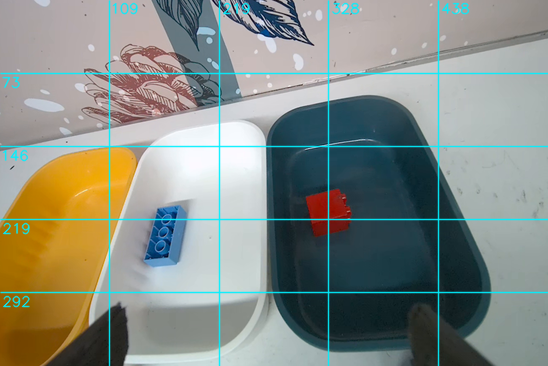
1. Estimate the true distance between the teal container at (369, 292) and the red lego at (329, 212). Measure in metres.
0.079
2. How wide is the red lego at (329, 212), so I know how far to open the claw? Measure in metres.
0.042
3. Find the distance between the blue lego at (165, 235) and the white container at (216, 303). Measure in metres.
0.093
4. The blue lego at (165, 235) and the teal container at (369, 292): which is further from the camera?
blue lego
